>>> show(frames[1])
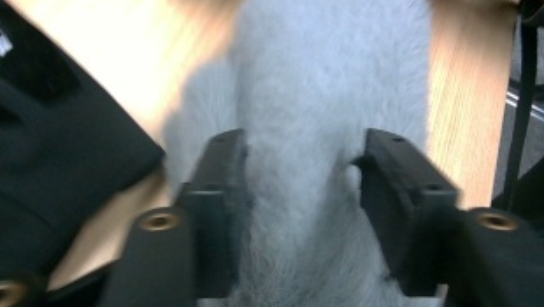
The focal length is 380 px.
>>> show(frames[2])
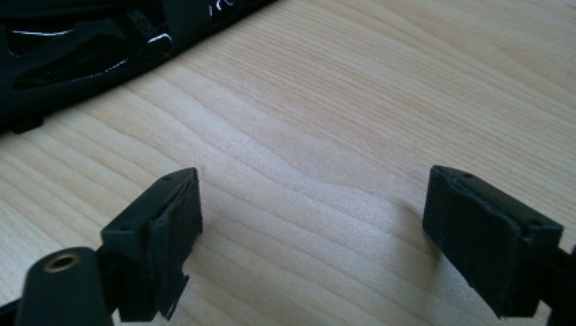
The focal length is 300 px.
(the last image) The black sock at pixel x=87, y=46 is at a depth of 0.134 m.
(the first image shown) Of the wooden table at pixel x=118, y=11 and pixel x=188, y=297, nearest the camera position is pixel x=188, y=297.
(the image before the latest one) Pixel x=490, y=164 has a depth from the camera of 0.212 m.
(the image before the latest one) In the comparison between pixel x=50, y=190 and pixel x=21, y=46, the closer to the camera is pixel x=50, y=190.
